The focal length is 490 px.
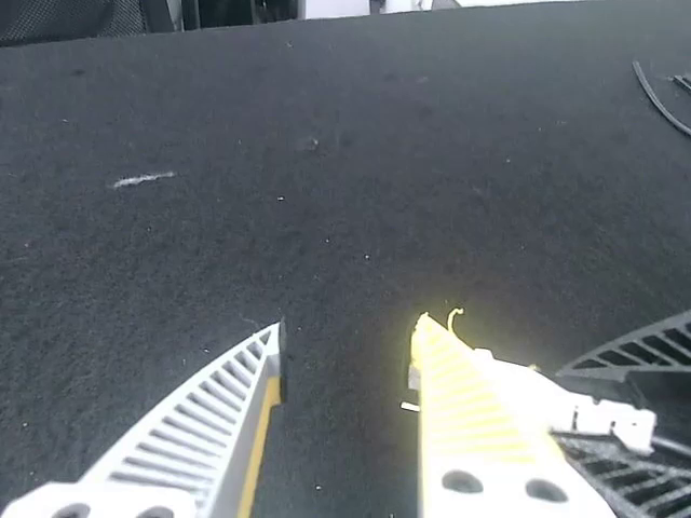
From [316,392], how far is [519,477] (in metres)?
0.146

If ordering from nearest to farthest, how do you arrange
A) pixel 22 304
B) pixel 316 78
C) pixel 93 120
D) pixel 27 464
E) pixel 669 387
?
pixel 669 387 < pixel 27 464 < pixel 22 304 < pixel 93 120 < pixel 316 78

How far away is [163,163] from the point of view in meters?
0.298

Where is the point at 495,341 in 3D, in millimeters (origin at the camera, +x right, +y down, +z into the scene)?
(76, 43, 232)

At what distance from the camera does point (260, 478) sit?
0.615 ft

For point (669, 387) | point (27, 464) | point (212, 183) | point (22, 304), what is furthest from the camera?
point (212, 183)

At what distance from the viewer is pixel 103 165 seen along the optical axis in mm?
294

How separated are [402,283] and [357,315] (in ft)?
0.101

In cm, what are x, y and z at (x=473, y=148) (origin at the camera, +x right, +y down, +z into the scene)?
(9.2, -6.8, 32.4)

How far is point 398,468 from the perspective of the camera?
0.193 metres

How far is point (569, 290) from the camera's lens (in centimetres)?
25.4

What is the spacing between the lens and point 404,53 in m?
0.395

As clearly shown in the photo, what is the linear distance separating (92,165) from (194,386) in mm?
241

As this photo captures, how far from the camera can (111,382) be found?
0.208 m

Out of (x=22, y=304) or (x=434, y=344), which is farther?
(x=22, y=304)

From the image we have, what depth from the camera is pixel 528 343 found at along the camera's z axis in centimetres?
23.3

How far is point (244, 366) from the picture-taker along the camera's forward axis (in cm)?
10.9

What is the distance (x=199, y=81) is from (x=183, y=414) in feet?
1.034

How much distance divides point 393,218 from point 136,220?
142mm

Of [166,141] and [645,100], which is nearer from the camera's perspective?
[166,141]

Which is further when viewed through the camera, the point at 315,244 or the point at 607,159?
the point at 607,159

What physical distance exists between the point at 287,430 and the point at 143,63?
11.73 inches

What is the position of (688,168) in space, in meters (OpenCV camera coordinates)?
(0.234, -0.054, 0.324)
